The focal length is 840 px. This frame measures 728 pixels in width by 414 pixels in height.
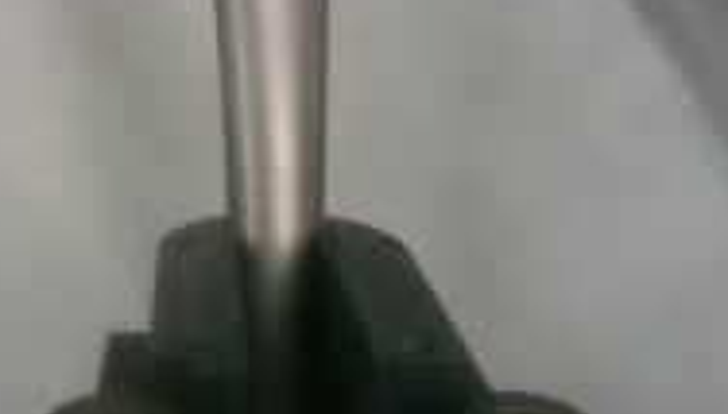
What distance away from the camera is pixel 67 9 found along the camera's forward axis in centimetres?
15.8

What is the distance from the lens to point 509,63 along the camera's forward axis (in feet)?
0.569

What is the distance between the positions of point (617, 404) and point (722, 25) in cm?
7.8

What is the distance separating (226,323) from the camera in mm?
77

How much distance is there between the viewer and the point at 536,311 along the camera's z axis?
0.546ft

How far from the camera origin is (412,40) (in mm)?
171

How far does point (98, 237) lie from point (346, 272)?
0.262ft

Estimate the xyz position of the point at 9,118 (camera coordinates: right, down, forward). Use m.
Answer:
(-0.068, -0.017, 0.153)

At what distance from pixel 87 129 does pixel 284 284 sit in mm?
79

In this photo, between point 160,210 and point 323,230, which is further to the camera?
point 160,210

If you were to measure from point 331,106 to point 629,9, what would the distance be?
6.3 centimetres

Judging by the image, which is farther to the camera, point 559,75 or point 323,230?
point 559,75

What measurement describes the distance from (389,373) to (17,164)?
107mm

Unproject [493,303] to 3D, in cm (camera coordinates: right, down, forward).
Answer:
(2.3, 1.8, 16.5)

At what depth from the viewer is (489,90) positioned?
0.172 metres

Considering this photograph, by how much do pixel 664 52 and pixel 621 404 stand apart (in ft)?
0.227

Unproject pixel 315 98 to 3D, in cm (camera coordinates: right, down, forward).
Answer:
(-0.6, -1.2, 9.7)

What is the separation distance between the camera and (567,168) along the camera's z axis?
172 millimetres

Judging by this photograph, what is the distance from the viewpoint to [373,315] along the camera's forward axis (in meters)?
0.080

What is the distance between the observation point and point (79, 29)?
0.519 feet
